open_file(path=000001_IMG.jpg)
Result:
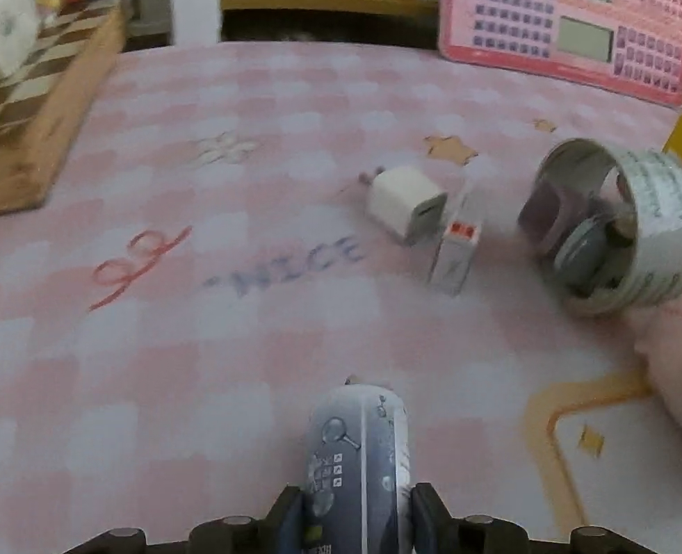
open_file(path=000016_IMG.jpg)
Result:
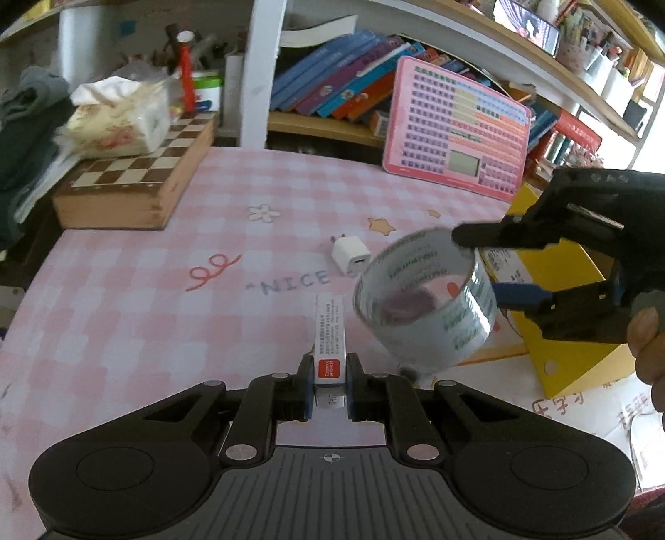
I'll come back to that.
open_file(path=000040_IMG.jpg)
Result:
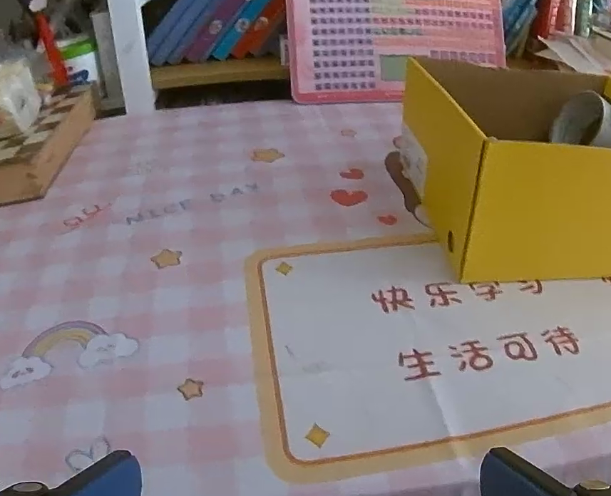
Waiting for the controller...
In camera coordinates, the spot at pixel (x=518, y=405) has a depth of thirty centimetres.
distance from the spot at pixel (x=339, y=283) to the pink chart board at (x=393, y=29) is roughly forty-seven centimetres
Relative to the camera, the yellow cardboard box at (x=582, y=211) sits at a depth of thirty-six centimetres.
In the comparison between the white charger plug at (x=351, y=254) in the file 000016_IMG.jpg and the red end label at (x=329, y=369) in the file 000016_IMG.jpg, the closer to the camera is the red end label.
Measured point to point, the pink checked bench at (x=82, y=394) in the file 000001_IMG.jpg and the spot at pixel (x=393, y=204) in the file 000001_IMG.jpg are seventeen centimetres apart.
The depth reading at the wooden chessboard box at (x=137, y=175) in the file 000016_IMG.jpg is twenty-seven centimetres.
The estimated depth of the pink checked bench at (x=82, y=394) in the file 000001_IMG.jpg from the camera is nineteen centimetres.
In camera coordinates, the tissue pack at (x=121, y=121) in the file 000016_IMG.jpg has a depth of twenty-five centimetres.
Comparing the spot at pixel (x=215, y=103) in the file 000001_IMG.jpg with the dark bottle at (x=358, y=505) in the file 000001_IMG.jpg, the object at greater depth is the spot at pixel (x=215, y=103) in the file 000001_IMG.jpg.
